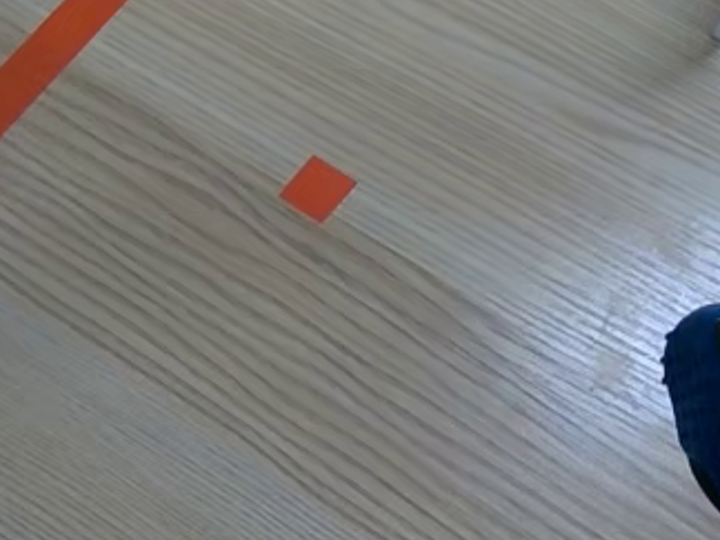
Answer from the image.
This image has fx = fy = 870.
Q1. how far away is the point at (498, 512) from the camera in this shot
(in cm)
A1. 26 centimetres

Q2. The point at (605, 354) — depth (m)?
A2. 0.28 metres

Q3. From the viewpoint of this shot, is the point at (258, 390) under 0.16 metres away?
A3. No

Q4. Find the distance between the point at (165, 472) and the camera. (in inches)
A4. 11 inches

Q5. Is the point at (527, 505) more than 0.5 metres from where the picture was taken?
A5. No

